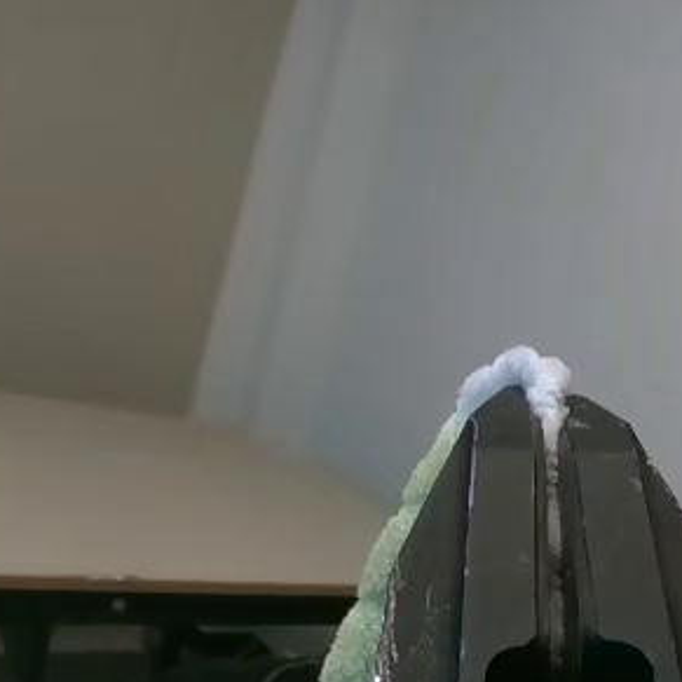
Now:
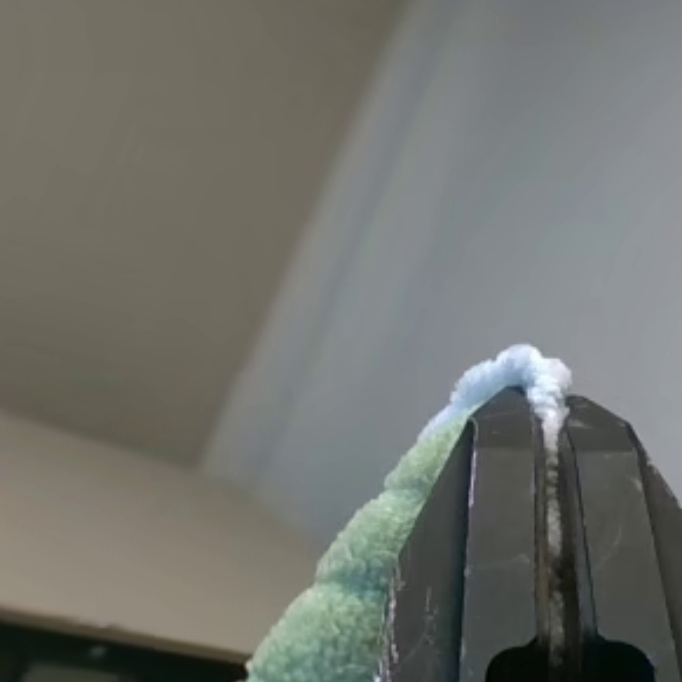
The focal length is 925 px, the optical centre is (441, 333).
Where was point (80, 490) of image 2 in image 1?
[71, 452]
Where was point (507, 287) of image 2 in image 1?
[472, 183]
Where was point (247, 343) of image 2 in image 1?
[215, 281]
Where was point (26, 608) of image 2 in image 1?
[37, 573]
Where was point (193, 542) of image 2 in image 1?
[195, 485]
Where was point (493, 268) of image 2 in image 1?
[454, 166]
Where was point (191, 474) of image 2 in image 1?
[180, 421]
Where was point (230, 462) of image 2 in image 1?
[218, 404]
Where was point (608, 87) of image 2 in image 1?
out of view
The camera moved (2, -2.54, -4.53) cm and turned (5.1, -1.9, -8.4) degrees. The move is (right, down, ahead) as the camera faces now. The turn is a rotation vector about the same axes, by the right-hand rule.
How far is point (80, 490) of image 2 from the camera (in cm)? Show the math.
In image 1: (71, 452)
Lens distortion: small
Corrected for the turn = (71, 452) rotated by (-5.1, 1.9, 8.4) degrees = (82, 481)
Shift in y = 481 - 490 = -9 px, too small to triangulate
Depth ≈ 163.8 cm
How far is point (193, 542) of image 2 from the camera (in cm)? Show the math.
In image 1: (195, 485)
Lens distortion: small
Corrected for the turn = (195, 485) rotated by (-5.1, 1.9, 8.4) degrees = (198, 533)
Shift in y = 533 - 542 = -9 px, too small to triangulate
Depth ≈ 161.4 cm
